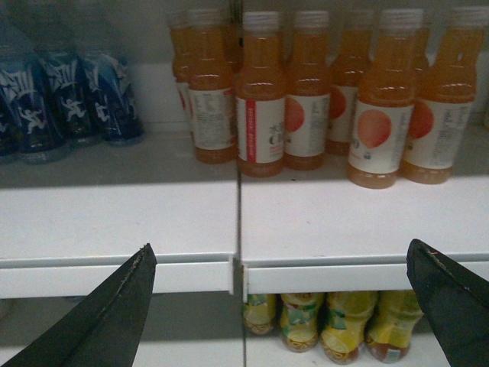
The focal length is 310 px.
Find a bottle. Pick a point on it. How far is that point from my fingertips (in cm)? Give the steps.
Where the fingertips would meet: pixel (278, 260), depth ≈ 10.0 cm
Bottle: pixel (447, 87), depth ≈ 33.8 cm
Forward = object depth - fingertip depth = 33.8 - 10.0 = 23.8 cm
Right of the fingertips ≈ 20.9 cm
Down from the fingertips ≈ -13.8 cm
Straight-line distance = sqrt(forward^2 + right^2 + down^2) = sqrt(23.8^2 + 20.9^2 + (-13.8)^2) = 34.5 cm
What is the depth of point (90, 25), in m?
0.43
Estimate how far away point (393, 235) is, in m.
0.31
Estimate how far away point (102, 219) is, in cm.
33.7
